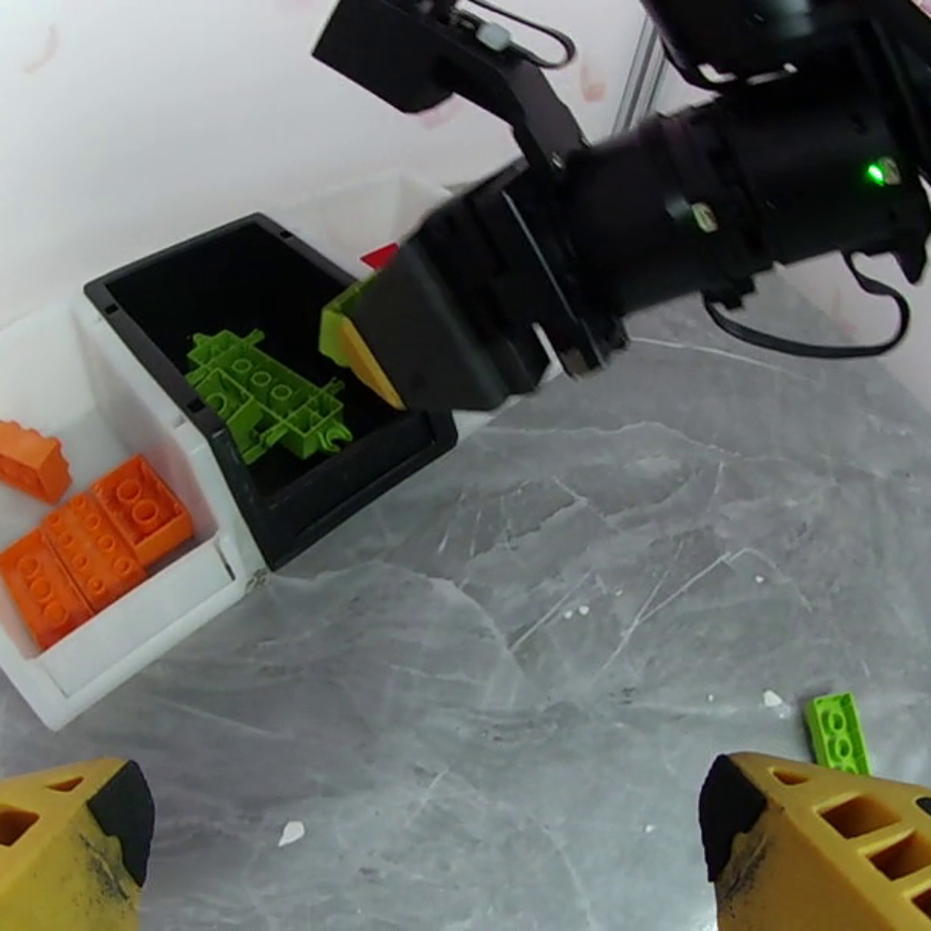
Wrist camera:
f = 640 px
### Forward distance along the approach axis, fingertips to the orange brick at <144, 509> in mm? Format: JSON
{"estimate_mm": 190}

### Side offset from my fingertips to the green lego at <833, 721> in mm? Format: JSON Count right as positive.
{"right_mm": 219}

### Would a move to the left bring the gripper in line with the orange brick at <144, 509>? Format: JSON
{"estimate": true}

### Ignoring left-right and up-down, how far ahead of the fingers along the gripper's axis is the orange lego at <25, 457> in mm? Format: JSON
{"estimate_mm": 195}

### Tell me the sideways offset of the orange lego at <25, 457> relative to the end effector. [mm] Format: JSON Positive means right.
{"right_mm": -208}

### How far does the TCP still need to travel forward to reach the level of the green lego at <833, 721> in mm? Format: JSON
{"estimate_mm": 128}

